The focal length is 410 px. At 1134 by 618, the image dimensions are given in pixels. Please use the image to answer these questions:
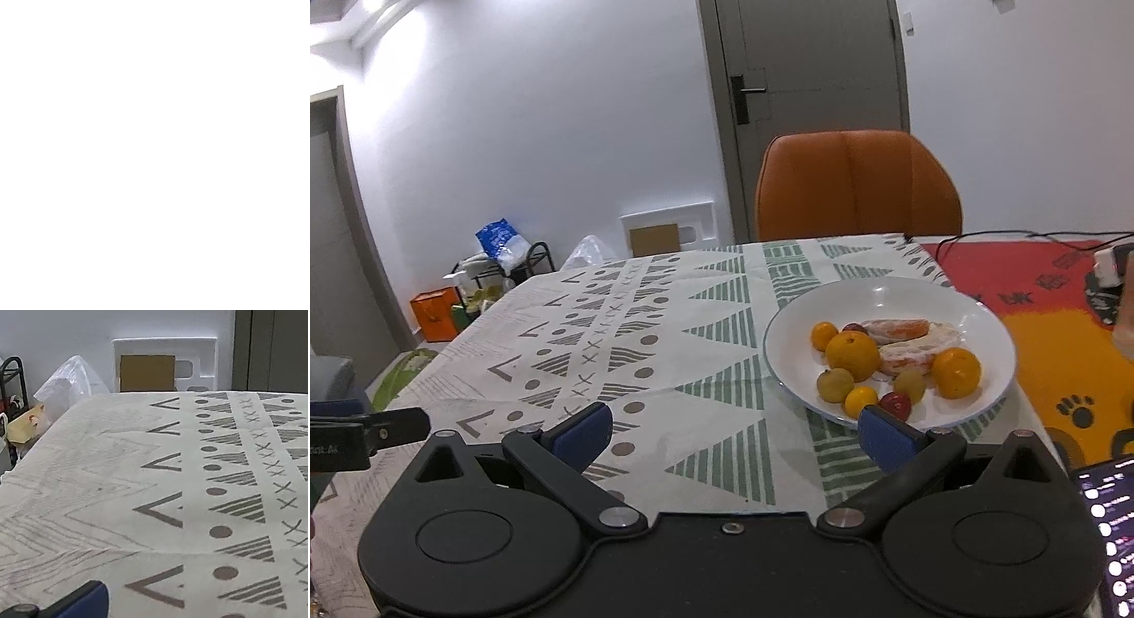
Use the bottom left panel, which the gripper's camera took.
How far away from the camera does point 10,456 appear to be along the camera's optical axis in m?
1.71

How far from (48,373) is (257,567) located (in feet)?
5.75

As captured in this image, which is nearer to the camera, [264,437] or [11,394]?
[264,437]

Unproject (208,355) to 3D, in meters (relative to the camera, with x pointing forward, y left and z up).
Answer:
(1.717, -0.223, 0.471)

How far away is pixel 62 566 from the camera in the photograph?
30.5 centimetres

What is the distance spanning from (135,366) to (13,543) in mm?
1498

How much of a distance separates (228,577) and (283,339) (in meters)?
1.58

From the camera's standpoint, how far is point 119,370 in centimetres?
175.9

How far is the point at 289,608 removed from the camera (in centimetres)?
25.3

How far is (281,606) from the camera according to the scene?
255 millimetres

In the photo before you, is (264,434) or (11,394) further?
(11,394)

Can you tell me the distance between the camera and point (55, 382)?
1654mm

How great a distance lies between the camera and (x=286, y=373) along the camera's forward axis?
1.72 metres

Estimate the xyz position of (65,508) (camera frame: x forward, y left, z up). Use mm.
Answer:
(367, 82, -39)

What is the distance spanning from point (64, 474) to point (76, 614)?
1.033 feet

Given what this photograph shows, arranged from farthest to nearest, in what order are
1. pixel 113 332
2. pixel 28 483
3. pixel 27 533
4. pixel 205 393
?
1. pixel 113 332
2. pixel 205 393
3. pixel 28 483
4. pixel 27 533

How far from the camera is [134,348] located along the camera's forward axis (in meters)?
1.73

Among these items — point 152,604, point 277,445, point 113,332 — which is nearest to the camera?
point 152,604

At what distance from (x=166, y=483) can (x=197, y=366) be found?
56.62 inches

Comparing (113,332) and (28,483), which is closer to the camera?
(28,483)

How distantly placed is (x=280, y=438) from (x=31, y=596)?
32.3 cm

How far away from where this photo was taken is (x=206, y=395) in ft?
1.93

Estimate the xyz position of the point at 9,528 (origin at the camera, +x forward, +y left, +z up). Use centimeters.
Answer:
(34.7, 13.2, -5.5)
